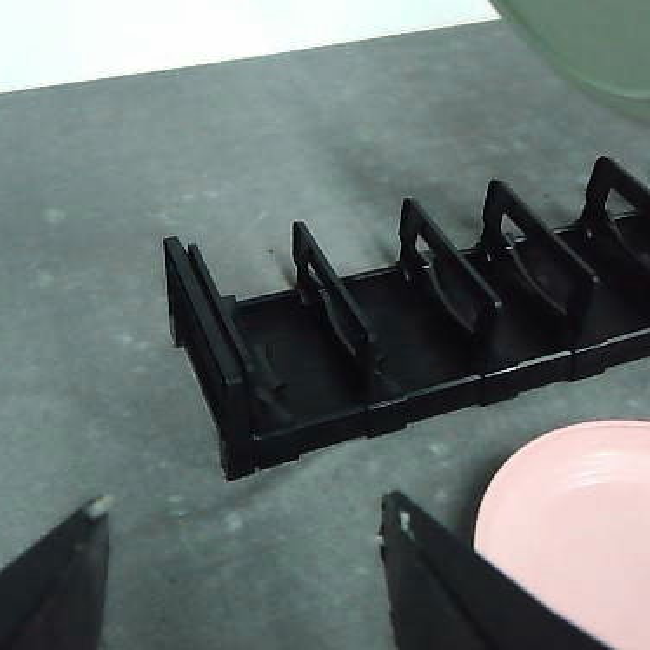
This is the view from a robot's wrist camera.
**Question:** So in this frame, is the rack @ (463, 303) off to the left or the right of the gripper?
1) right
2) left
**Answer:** 1)

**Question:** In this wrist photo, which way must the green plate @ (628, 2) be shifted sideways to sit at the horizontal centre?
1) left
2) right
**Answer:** 1)

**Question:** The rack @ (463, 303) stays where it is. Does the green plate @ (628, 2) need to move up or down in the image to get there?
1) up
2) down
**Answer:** 2)

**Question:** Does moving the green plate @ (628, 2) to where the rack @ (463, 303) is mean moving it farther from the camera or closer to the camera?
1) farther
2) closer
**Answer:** 1)

